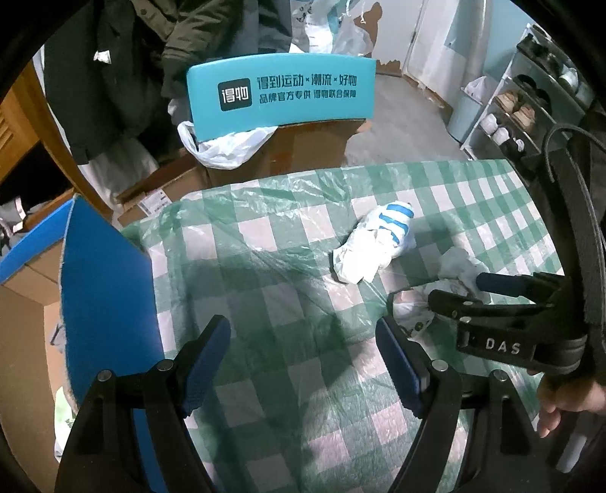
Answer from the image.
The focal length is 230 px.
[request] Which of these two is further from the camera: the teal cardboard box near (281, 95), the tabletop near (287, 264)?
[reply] the teal cardboard box
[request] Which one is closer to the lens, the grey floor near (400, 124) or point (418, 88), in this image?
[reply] the grey floor near (400, 124)
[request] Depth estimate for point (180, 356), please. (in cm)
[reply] ~7.6 cm
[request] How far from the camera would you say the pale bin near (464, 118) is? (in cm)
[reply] ~81.2 cm
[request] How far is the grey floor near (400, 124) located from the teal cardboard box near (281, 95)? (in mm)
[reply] ~886 mm
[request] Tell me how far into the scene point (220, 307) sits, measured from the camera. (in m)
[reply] ~0.175 m
